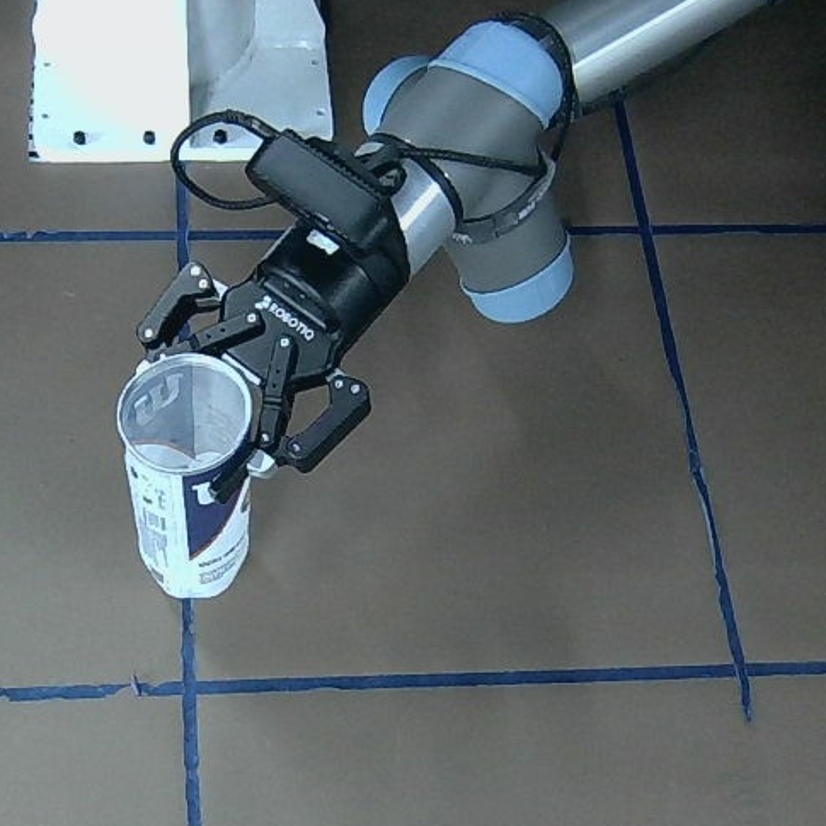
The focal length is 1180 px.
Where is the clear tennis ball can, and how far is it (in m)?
(184, 416), 0.738 m
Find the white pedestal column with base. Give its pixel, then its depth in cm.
(143, 34), 100.4 cm
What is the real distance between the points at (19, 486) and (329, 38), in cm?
51.9
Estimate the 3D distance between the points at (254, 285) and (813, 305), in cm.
56.0
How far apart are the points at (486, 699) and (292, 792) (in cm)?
15.6
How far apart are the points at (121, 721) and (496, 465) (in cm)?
35.2
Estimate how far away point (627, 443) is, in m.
0.930
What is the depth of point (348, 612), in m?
0.862
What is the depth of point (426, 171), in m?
0.677
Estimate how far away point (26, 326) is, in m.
0.958
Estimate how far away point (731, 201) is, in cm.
103.7
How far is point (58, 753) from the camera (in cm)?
81.0
